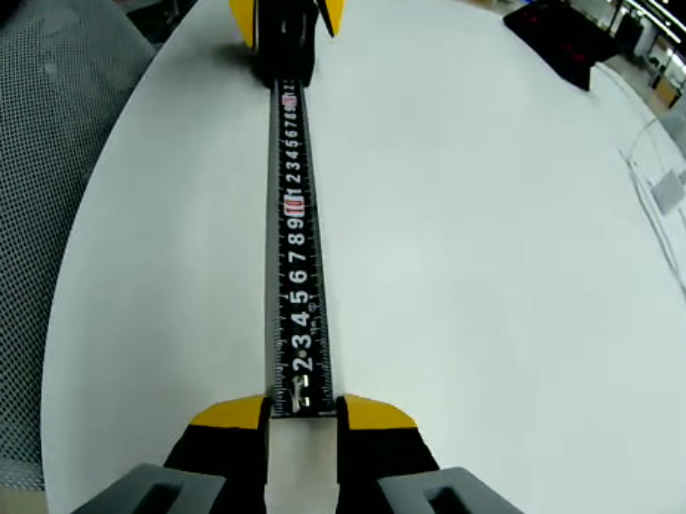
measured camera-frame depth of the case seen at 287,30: 19.4 centimeters.
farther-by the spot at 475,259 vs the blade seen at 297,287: 2.5 centimeters.
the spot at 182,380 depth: 12.5 centimeters.
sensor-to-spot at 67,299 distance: 12.9 centimeters.
